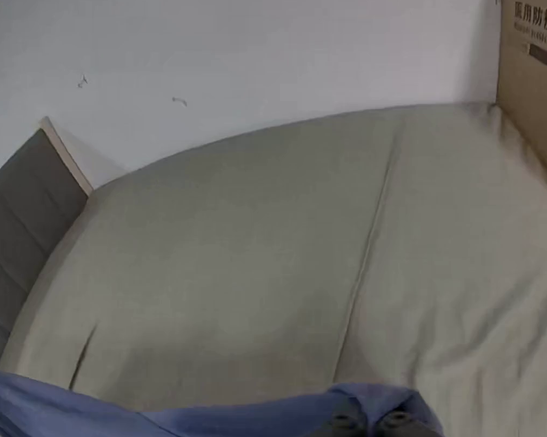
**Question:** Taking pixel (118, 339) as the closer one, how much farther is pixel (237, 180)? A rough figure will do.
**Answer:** 229mm.

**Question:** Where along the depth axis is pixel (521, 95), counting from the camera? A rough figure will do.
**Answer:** 526mm.

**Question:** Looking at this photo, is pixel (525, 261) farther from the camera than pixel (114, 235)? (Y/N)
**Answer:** N.

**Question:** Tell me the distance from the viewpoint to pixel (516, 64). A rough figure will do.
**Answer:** 524mm.

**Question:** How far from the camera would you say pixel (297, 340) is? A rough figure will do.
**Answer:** 367mm.

